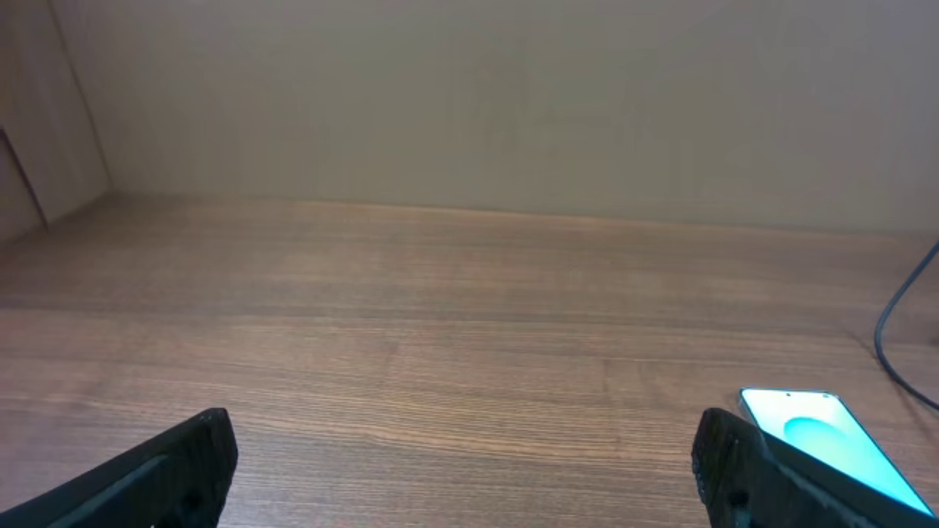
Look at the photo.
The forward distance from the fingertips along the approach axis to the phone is 0.173 m.
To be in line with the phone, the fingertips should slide 0.231 m right.
